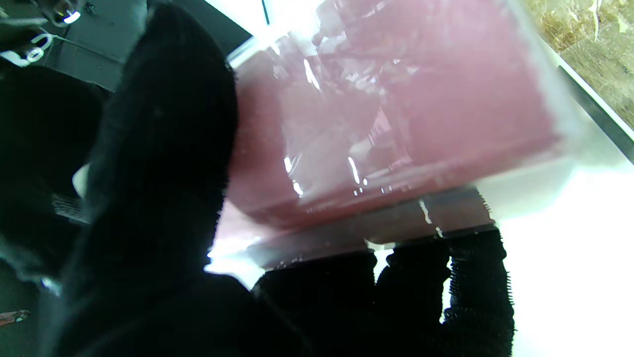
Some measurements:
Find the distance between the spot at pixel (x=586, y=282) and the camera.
About 40.9cm.

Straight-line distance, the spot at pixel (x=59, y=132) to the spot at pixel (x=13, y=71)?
roughly 3.7cm

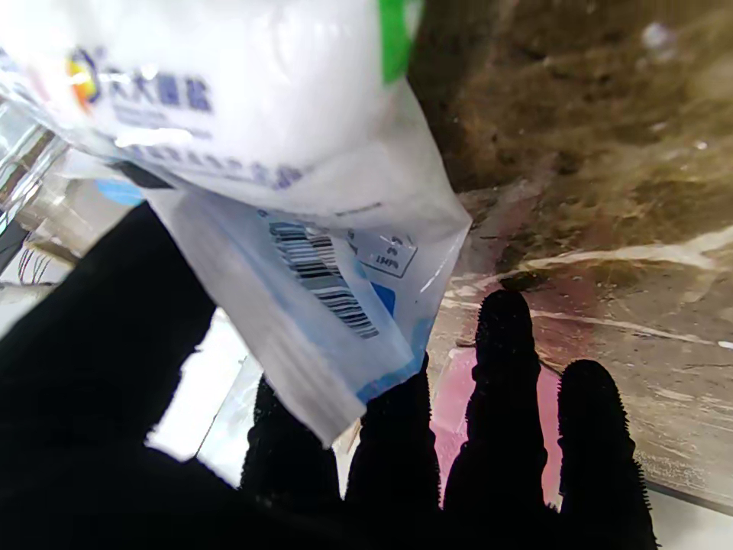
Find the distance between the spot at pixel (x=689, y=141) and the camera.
About 6.6cm.

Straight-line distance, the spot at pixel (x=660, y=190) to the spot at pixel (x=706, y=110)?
roughly 2.0cm

